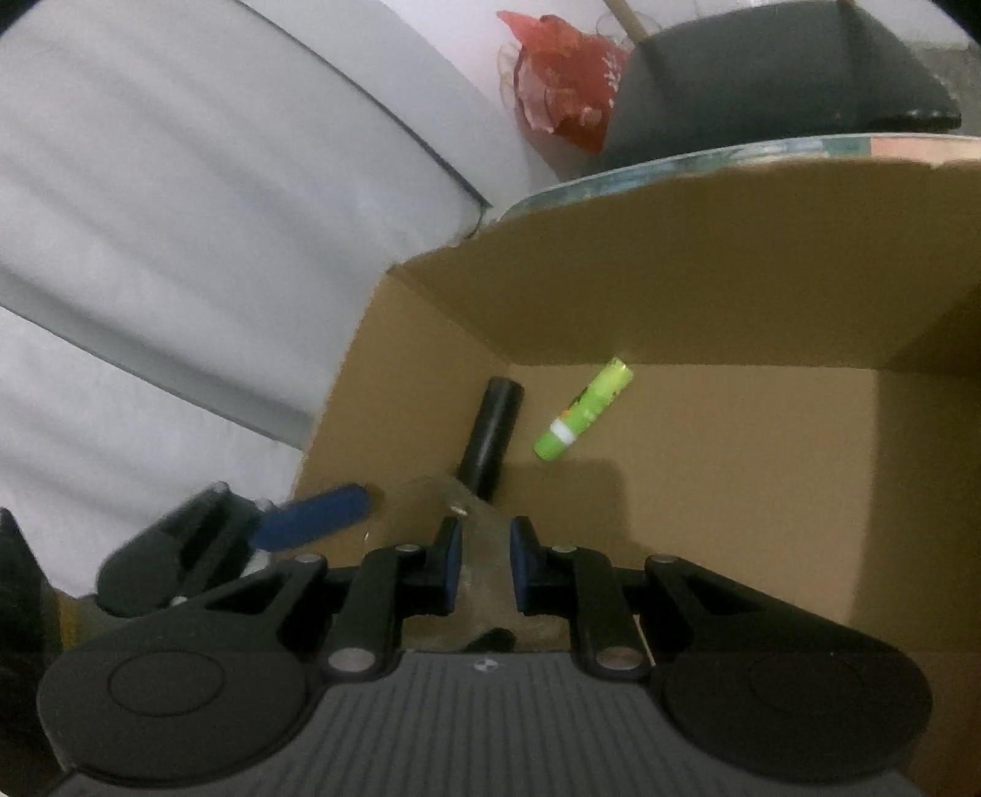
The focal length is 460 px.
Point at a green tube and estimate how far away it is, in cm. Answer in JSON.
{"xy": [614, 377], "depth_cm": 22.0}
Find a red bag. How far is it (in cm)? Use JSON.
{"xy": [567, 73], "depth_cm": 72.6}
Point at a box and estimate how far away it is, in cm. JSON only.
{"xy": [791, 441], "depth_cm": 16.3}
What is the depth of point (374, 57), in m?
0.792
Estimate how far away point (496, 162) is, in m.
1.063
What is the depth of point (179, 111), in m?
0.657
